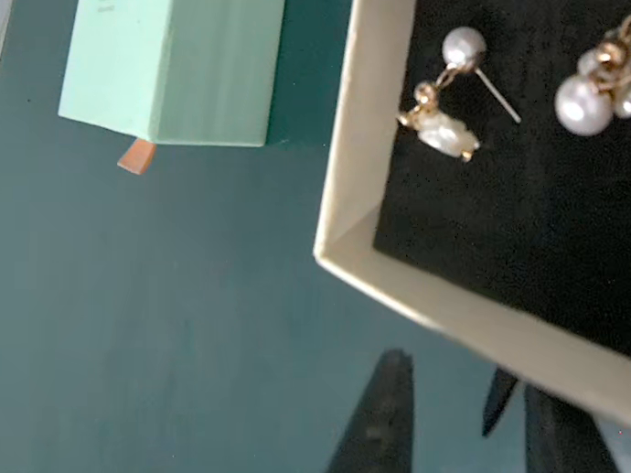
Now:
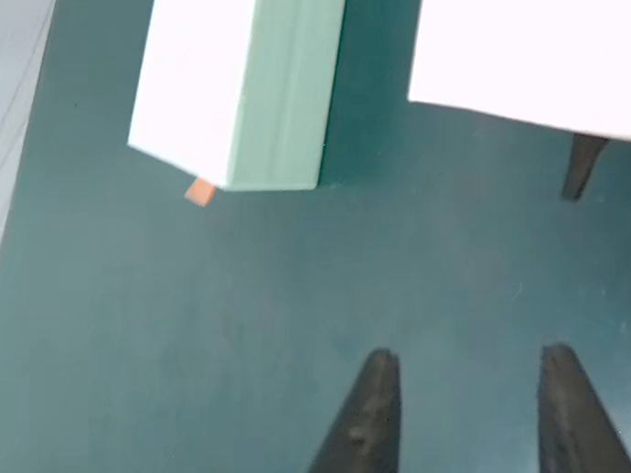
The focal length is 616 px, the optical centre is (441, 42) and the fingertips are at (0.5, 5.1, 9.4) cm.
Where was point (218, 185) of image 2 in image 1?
[149, 140]
